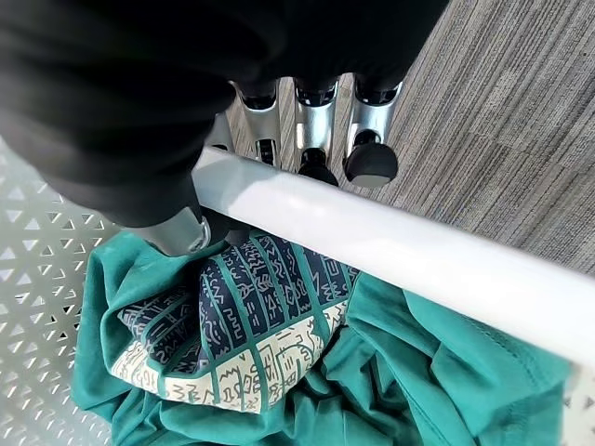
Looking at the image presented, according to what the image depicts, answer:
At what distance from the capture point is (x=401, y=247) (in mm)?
89

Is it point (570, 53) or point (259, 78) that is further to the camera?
point (570, 53)

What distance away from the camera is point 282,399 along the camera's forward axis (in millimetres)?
153

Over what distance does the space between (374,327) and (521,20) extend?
779mm

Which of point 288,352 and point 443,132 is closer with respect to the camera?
point 288,352

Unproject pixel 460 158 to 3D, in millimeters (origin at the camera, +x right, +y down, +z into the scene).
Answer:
(410, -180, 684)

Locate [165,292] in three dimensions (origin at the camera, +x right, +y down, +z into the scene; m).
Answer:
(-0.059, 0.028, 0.149)

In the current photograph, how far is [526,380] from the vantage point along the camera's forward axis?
0.378ft

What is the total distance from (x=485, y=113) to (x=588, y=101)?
0.549ft

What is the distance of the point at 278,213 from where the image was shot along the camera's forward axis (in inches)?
3.82

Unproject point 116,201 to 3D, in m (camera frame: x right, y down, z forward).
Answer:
(-0.039, -0.008, 0.069)

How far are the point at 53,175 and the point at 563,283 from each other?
0.127 meters

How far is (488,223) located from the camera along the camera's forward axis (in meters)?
0.649

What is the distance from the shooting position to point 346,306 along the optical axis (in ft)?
0.514

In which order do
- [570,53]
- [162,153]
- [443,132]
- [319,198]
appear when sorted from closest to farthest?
[162,153], [319,198], [570,53], [443,132]

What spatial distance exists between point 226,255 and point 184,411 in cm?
8.2

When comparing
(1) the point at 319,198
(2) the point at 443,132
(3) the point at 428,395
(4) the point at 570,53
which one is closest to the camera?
(1) the point at 319,198

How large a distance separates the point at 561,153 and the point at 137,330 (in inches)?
29.53

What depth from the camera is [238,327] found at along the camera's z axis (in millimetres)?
138

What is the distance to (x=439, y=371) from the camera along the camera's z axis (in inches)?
5.13

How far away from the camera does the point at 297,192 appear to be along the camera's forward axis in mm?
97

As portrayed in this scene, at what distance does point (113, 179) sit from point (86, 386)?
18.1 cm
